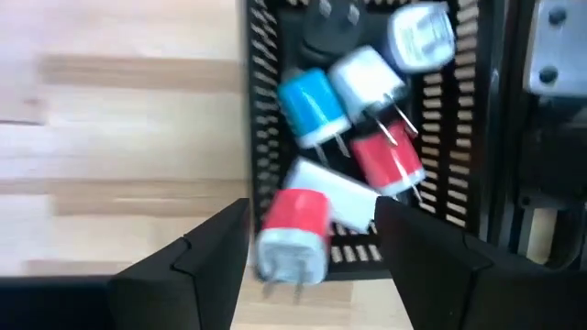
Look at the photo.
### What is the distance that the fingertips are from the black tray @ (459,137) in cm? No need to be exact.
9 centimeters

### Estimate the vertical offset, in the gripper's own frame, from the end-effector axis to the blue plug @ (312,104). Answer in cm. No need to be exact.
3 centimeters up

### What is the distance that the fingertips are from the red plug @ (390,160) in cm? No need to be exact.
7 centimeters

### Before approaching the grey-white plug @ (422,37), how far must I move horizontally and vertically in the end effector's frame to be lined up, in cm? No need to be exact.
5 centimeters to the right, then 6 centimeters up

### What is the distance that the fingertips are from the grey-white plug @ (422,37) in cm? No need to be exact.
10 centimeters

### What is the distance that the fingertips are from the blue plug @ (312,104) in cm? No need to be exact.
7 centimeters

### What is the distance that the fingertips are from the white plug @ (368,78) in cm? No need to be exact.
8 centimeters

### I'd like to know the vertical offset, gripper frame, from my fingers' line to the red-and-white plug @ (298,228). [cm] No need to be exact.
1 centimeter down

